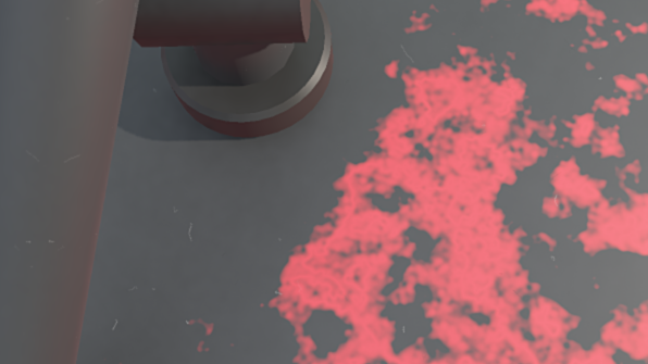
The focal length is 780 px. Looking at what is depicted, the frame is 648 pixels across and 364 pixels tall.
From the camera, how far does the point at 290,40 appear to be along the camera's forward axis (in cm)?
45.1

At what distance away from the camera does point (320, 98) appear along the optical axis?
0.549 metres

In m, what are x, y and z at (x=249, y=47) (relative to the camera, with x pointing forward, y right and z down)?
(0.478, -0.045, -0.082)

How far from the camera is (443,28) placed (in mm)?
566

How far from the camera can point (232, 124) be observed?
52.4 centimetres

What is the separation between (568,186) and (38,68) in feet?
1.155

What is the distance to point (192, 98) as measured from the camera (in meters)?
0.522

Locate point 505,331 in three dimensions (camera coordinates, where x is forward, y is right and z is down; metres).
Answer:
(0.494, 0.114, 0.095)

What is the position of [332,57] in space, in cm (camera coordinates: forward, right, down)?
(54.9, 0.6, -8.7)

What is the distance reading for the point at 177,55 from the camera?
1.750 ft

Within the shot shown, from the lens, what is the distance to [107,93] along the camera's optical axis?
1.076 ft

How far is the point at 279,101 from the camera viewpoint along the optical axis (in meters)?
0.518

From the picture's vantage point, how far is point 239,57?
486 mm
